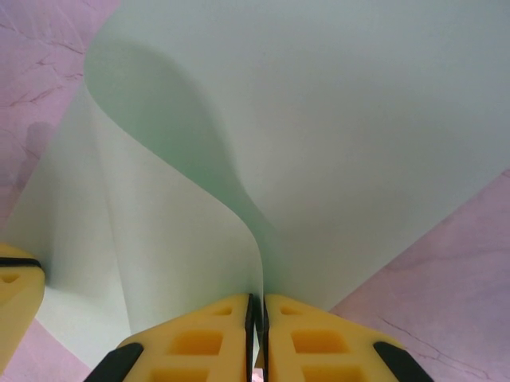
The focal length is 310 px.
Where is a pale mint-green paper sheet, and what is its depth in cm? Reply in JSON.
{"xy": [289, 138], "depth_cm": 8.1}
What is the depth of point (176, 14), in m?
0.08
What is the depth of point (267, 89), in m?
0.08
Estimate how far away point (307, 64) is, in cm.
7.6
